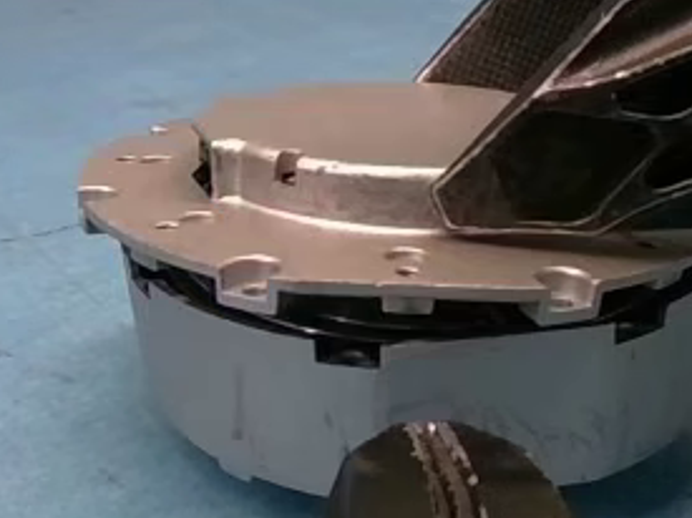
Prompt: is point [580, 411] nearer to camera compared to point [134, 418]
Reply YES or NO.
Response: YES.

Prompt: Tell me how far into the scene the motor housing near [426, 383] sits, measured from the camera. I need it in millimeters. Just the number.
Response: 122

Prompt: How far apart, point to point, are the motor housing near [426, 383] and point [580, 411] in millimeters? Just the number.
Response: 22

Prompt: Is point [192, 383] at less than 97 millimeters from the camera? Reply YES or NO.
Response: NO.

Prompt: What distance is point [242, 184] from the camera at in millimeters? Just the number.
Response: 134

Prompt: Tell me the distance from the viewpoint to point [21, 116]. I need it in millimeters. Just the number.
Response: 319

